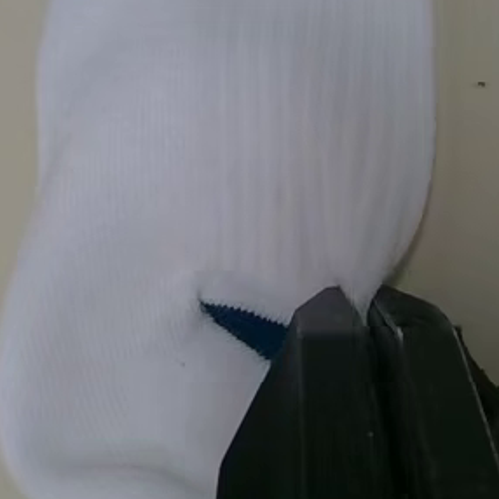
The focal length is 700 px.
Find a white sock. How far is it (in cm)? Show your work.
Pixel: (236, 84)
Opposite edges: (38, 176), (425, 198)
Size in pixels = sqrt((425 - 38)^2 + (198 - 176)^2) = 388 px
Actual size ≈ 6.1 cm
Depth = focal length * actual size / size in pixels = 700 * 6.1 / 388 = 11.0 cm
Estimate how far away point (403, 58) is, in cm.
10.1
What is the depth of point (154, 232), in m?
0.099
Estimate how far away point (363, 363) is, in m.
0.073
